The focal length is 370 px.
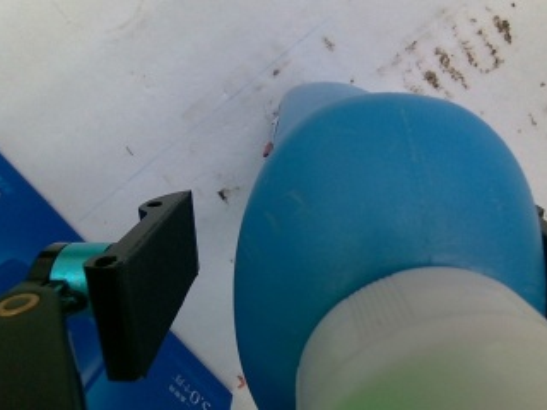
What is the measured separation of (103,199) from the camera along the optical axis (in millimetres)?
226

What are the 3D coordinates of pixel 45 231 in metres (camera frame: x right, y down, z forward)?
(-0.123, 0.014, 0.210)

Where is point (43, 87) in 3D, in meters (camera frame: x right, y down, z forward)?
(-0.124, -0.063, 0.209)

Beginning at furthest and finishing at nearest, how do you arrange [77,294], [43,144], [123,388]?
[43,144], [123,388], [77,294]

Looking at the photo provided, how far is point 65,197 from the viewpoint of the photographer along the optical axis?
22.7 cm

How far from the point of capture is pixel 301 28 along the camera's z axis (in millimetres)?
196

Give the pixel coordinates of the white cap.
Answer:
(452, 351)

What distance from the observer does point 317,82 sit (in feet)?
0.660

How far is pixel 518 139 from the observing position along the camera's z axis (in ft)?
0.681

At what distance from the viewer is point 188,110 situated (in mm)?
210

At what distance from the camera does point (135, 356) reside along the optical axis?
0.278ft

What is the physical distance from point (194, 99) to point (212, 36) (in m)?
0.035

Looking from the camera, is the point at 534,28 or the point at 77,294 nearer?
the point at 77,294

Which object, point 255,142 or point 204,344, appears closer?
point 255,142

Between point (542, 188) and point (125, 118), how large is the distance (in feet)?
0.823

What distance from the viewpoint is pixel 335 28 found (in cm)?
19.5

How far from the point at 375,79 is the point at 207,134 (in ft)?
0.323
